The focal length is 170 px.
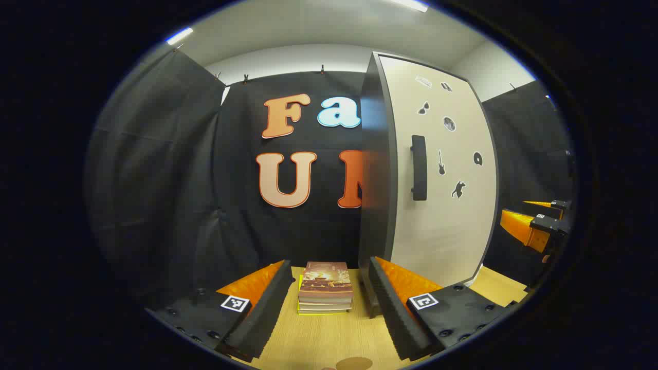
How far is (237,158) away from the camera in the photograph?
79.6 cm

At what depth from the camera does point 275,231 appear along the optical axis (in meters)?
0.81

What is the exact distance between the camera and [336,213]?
0.77 m

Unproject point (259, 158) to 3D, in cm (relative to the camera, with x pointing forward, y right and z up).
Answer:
(79.0, -37.3, 17.3)

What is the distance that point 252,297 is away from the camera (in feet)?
0.24

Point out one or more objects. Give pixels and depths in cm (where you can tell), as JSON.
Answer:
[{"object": "wooden table", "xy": [329, 338]}, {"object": "round brown coaster", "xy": [353, 363]}, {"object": "cabinet", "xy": [442, 180], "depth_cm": 31.3}]

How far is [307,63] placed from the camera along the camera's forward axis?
0.80 meters

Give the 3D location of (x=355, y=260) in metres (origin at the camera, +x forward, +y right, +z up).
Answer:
(0.774, 0.121, -0.419)

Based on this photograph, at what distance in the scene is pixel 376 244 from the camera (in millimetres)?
408

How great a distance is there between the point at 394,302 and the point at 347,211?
70.1 cm

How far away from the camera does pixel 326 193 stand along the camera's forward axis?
77.7cm

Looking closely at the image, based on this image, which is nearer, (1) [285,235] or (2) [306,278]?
(2) [306,278]

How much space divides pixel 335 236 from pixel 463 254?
1.908ft

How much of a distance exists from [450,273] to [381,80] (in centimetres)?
62.4

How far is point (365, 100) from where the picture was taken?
54.4 centimetres

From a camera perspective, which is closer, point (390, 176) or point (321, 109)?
point (390, 176)

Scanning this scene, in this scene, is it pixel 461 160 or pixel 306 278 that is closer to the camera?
pixel 461 160

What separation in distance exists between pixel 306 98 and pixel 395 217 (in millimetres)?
842
